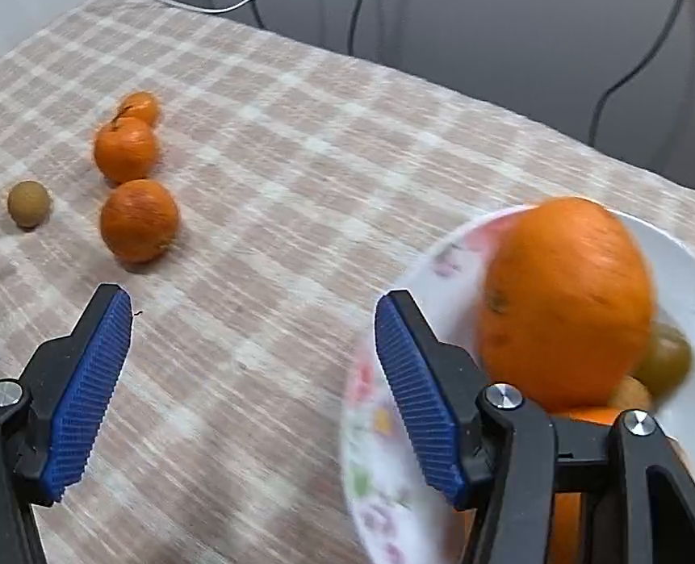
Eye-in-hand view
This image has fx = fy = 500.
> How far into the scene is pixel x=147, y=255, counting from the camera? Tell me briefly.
Roughly 8.5 inches from the viewpoint.
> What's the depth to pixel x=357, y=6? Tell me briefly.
Roughly 17.2 inches from the viewpoint.
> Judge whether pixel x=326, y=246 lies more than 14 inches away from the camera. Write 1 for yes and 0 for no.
0
